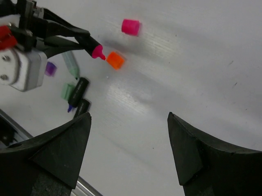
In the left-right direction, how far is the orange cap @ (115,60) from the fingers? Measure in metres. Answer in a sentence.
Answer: Laterally, the orange cap @ (115,60) lies away from the gripper tips by 0.034 metres to the left.
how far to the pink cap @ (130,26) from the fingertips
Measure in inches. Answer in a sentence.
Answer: The gap from the gripper tips to the pink cap @ (130,26) is around 8.5 inches.
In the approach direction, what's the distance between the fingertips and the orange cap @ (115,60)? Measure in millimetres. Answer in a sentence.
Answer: The approach-axis offset between the TCP and the orange cap @ (115,60) is 182 millimetres.
